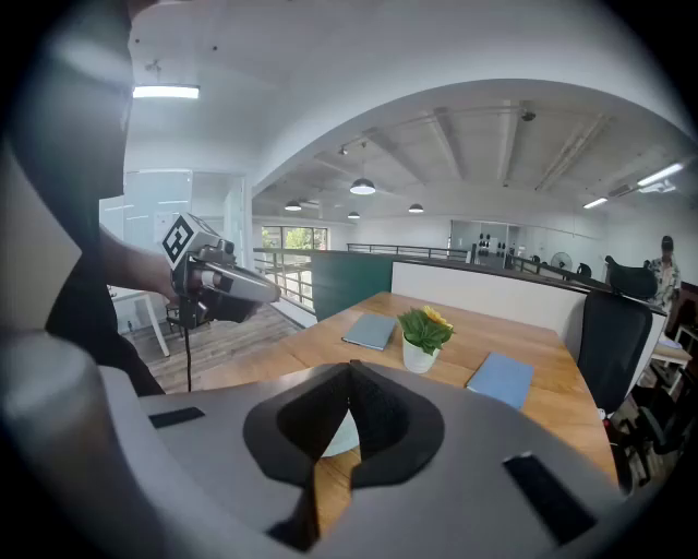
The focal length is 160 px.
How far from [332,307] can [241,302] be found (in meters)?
1.230

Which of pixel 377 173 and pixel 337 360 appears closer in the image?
pixel 337 360

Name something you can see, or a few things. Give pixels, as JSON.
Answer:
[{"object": "pouch", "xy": [340, 437]}]

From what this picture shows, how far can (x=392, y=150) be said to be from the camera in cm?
312.1

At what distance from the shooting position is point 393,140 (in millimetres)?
2786

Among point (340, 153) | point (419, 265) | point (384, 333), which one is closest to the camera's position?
point (384, 333)

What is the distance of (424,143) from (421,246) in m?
3.132

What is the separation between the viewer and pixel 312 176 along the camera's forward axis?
3918 mm

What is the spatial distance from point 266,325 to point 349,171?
4.051 m

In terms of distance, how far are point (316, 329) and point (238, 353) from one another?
4.774ft

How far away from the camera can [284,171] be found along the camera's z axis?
2.129 m

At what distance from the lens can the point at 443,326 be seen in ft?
1.154

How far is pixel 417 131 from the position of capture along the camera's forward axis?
2468 mm

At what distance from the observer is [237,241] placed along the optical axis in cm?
279.7

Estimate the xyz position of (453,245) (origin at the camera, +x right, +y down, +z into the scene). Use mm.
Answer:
(3566, -1174, 5129)

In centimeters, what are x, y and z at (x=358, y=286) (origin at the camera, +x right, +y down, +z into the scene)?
(5.8, 5.8, 121.6)

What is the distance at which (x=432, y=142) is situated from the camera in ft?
8.906

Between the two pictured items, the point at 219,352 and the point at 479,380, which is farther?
the point at 219,352
